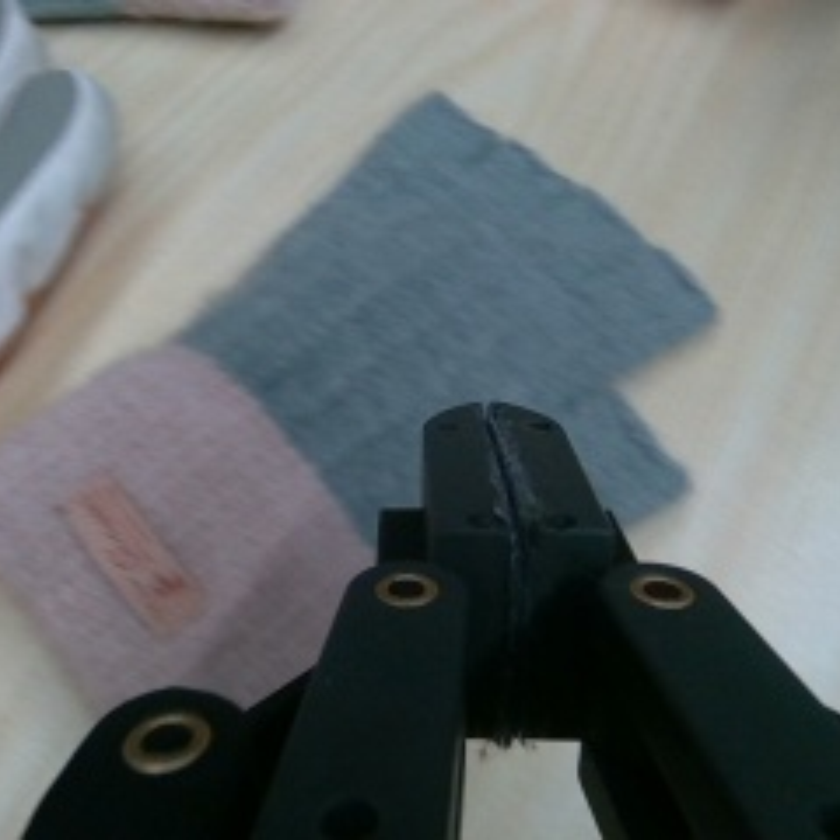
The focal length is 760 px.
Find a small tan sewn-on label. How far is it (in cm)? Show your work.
Position in the image: (159, 589)
Endpoints: (110, 575), (157, 540)
Size in pixels = √((157 - 110)² + (575 - 540)²) = 59 px
Real size ≈ 1.1 cm
Depth = focal length · real size / size in pixels = 760 · 1.1 / 59 = 14.2 cm
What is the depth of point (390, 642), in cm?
6.5
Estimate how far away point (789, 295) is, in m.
0.19
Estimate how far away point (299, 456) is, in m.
0.16
